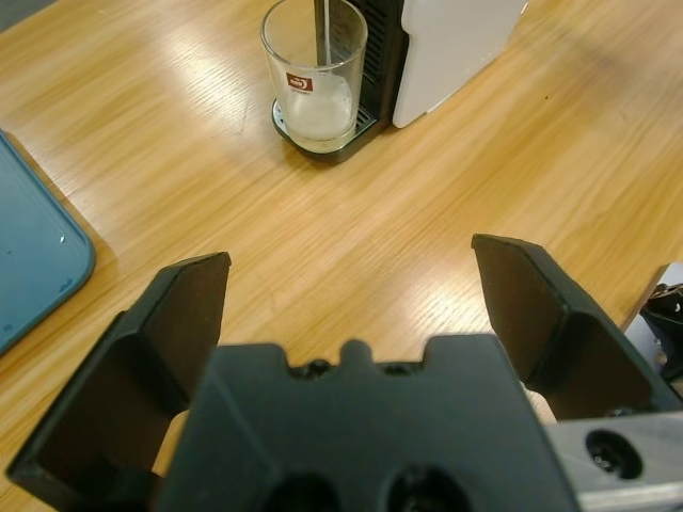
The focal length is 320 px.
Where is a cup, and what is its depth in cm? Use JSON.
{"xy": [314, 40], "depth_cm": 26.2}
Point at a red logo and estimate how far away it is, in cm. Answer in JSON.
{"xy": [304, 84], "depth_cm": 21.9}
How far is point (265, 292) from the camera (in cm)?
26.7
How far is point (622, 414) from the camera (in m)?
0.058
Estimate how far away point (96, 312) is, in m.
0.254
